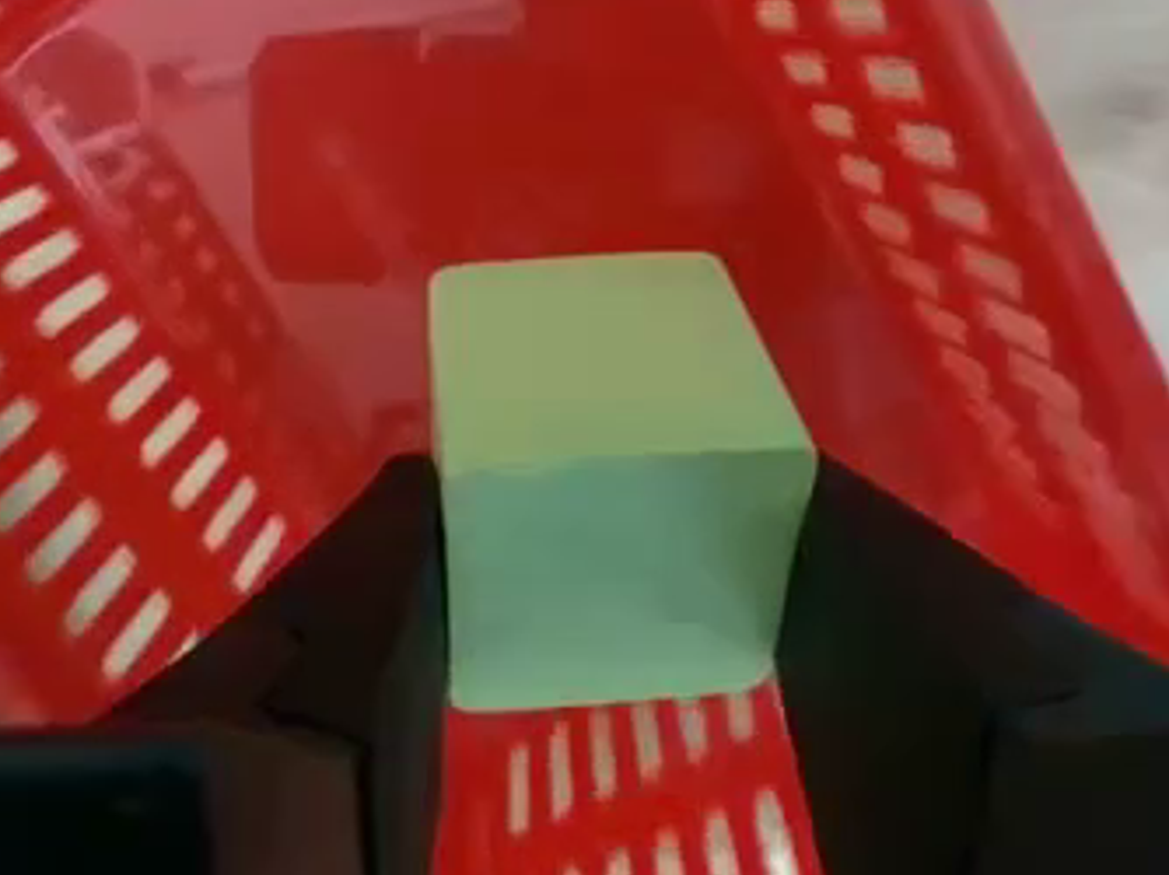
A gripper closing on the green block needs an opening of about 2.9 centimeters.
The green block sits 8.8 centimeters from the camera.
